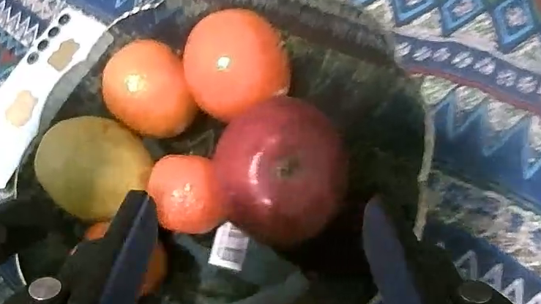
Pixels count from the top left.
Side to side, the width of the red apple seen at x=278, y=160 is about 5.9 cm.
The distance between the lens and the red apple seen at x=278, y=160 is 19.7 cm.
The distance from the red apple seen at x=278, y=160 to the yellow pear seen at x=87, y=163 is 11.4 cm.
